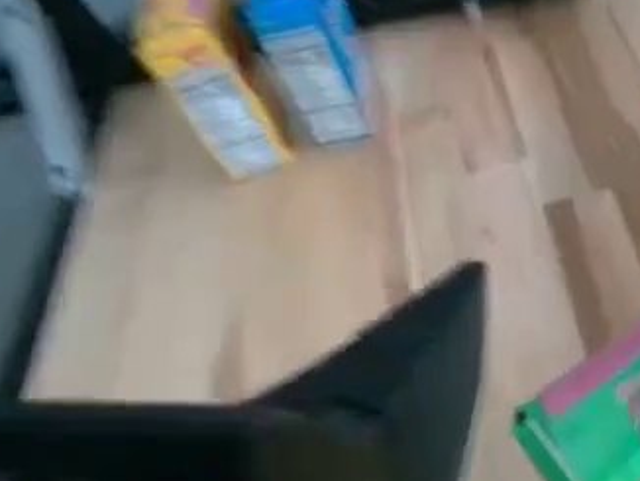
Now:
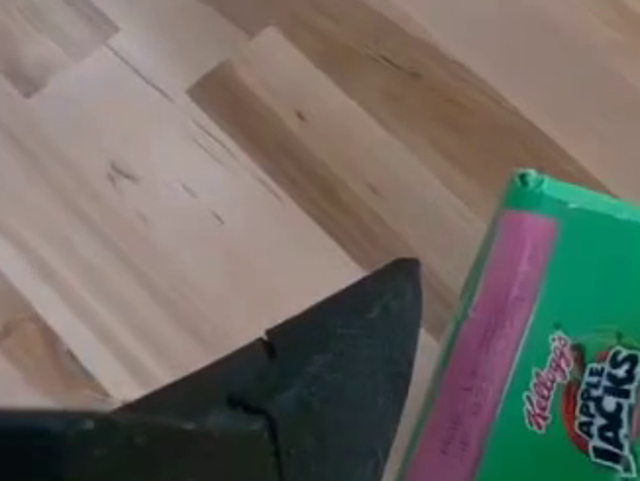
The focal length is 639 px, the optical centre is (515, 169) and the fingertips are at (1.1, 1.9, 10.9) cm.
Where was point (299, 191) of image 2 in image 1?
[573, 291]
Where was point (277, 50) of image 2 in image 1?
[605, 204]
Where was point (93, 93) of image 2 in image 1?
[496, 186]
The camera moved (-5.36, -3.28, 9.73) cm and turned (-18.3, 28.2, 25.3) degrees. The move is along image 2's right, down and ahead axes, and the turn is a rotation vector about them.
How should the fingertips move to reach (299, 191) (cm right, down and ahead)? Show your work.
In image 1: (573, 291)
Lens distortion: small
Corrected for the turn = (573, 291) rotated by (18.3, -28.2, -25.3) degrees = (257, 124)
Parallax in y = 124 - 191 = -67 px
Pixels from centre = 124 - 169 = -45 px
Depth = (focal length · move down - pixels from centre · move ahead) / parallax = (639 · (-3.28) - (-45) · 9.73) / (-67) = (-2095.92 - (-437.85)) / (-67) = -1658.07 / (-67) = 24.7 cm
Right of the camera = (x - centre x) · depth / focal length = (299 - 515) · 24.7 / 639 = -8.3 cm
Down from the camera = (y - centre y) · depth / focal length = (191 - 169) · 24.7 / 639 = 0.9 cm
Offset = (right, down, depth) - fingertips = (-8.3, 0.9, 24.7) - (1.1, 1.9, 10.9) = (-9.4, -1.0, 13.8) cm
Between the fingers? no
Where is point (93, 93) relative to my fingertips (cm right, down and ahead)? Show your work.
In image 1: (496, 186)
Lens distortion: small
Corrected for the turn = (496, 186) rotated by (18.3, -28.2, -25.3) degrees = (108, 54)
Parallax in y = 54 - 93 = -39 px
Pixels from centre = 54 - 169 = -115 px
Depth = (focal length · move down - pixels from centre · move ahead) / parallax = (639 · (-3.28) - (-115) · 9.73) / (-39) = (-2095.92 - (-1118.95)) / (-39) = -976.97 / (-39) = 25.1 cm
Right of the camera ≈ -16.8 cm
Down from the camera ≈ -3.0 cm
Offset = (right, down, depth) - fingertips = (-16.8, -3.0, 25.1) - (1.1, 1.9, 10.9) = (-17.9, -4.9, 14.2) cm
Between the fingers? no
